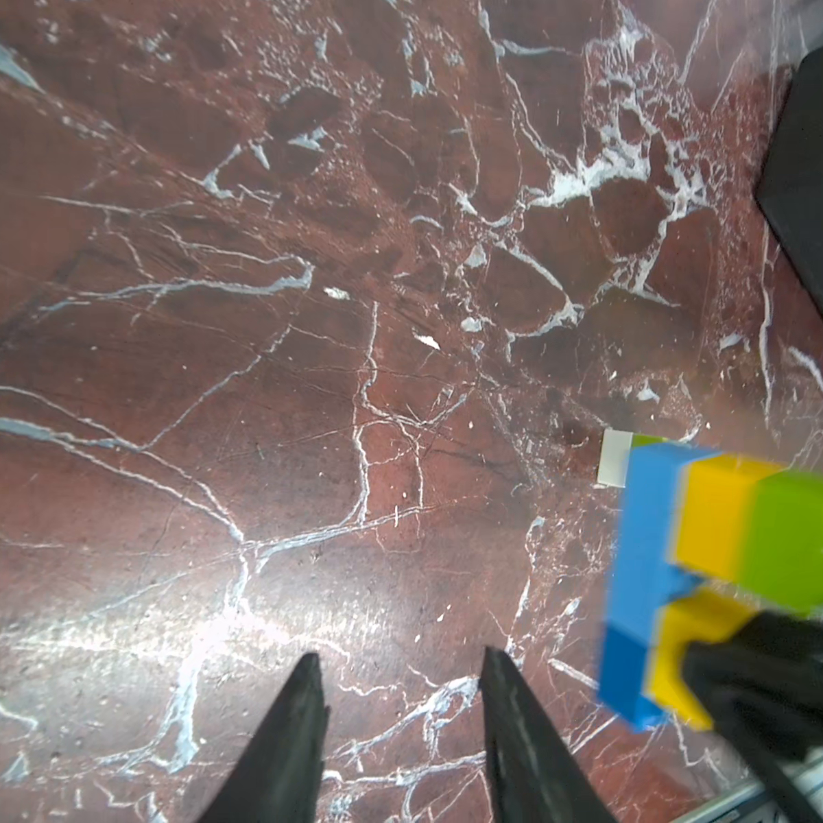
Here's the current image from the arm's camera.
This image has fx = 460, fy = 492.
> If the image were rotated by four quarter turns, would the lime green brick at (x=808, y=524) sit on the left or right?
Right.
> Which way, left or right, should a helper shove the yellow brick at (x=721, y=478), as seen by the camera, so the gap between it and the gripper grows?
Right.
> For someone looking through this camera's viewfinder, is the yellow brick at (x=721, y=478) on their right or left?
Right.
